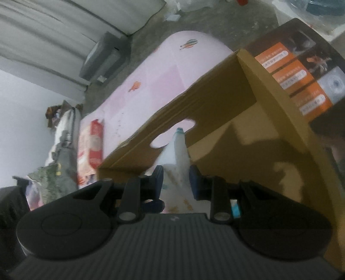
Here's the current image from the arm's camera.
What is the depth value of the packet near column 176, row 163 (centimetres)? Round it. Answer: Approximately 13 cm.
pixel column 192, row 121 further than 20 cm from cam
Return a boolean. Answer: True
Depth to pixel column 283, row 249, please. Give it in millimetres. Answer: 33 mm.
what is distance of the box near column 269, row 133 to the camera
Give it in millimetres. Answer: Close to 208 mm.
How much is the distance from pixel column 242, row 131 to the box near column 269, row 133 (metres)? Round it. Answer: About 0.04 m apart.
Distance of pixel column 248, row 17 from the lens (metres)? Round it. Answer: Pixel column 248, row 17 sits about 0.85 m away.
